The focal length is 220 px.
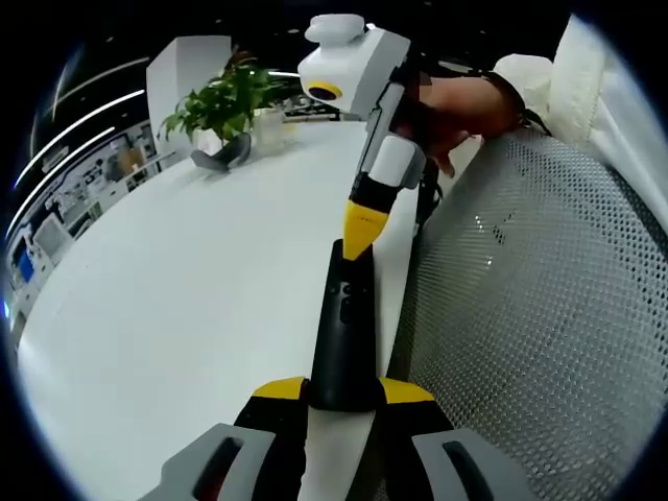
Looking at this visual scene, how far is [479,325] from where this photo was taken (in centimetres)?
11.0

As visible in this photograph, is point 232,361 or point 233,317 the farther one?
point 233,317

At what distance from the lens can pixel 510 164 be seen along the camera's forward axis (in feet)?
0.374

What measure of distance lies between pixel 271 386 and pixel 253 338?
7.0cm

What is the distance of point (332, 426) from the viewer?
10.3cm

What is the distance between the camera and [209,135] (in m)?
0.479

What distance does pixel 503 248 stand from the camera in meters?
0.111

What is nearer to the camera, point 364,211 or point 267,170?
point 364,211

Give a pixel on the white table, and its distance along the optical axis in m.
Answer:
(188,271), 0.199 m

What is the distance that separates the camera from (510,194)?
0.113 metres

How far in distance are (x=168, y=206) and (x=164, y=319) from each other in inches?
13.44

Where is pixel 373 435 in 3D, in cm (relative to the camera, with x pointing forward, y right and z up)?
(9.8, 1.6, -9.4)

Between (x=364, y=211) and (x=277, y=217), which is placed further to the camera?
(x=277, y=217)

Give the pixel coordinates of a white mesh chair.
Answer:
(543, 313)

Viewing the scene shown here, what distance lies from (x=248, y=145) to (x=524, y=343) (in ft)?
2.109

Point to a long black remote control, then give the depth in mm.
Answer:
[340,313], 143 mm

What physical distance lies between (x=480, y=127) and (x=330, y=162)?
1.238 ft

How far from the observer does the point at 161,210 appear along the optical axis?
0.339 metres

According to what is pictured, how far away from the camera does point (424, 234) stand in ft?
0.715

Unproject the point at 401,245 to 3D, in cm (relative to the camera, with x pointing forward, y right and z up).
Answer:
(22.3, 5.8, 2.3)

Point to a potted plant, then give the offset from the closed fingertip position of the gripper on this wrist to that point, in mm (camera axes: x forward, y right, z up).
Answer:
(224, 104), offset (276, -319, 486)
